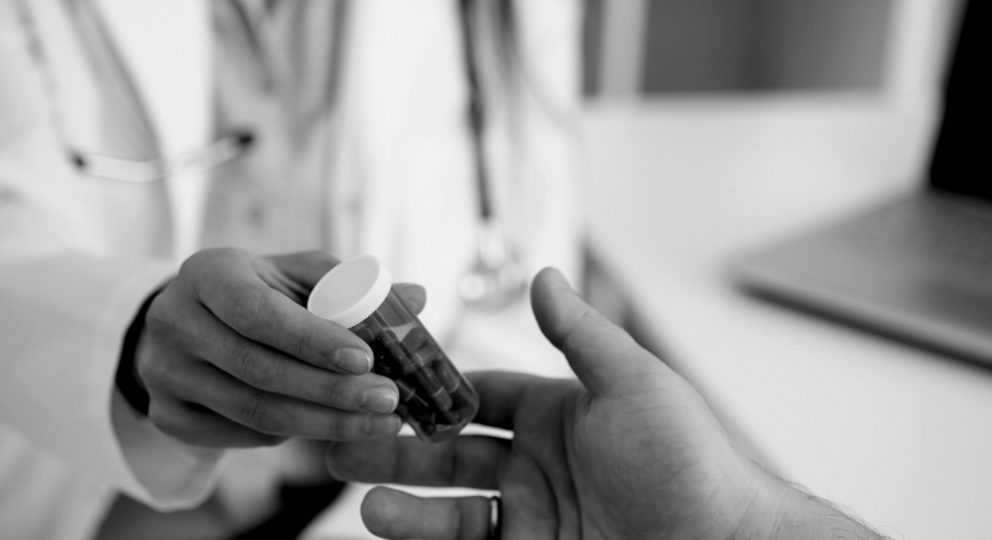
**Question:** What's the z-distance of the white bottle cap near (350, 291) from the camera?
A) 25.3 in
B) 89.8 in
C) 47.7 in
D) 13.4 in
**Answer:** D

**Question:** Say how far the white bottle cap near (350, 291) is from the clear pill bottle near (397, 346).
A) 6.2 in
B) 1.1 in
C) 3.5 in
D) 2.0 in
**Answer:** B

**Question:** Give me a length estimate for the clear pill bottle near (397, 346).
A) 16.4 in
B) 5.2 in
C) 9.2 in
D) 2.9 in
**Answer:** D

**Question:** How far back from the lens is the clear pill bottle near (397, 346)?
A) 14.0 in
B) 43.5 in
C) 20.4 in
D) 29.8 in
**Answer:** A

